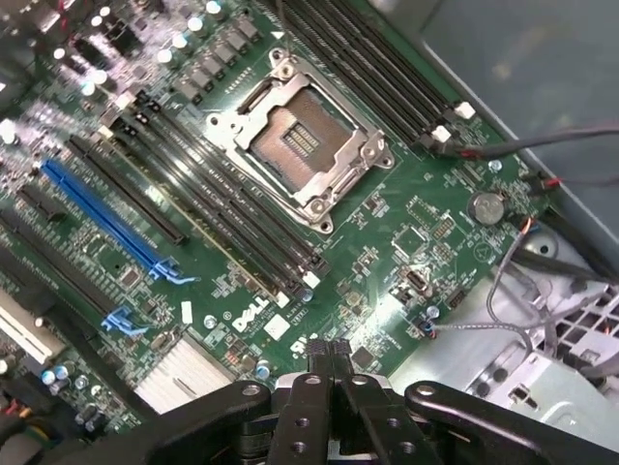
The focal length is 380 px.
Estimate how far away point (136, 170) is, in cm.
23.2
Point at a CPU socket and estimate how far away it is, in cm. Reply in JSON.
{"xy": [295, 136], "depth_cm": 23.7}
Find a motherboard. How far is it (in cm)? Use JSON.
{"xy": [228, 194], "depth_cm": 23.4}
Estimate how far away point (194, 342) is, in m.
0.24
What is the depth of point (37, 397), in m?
0.22
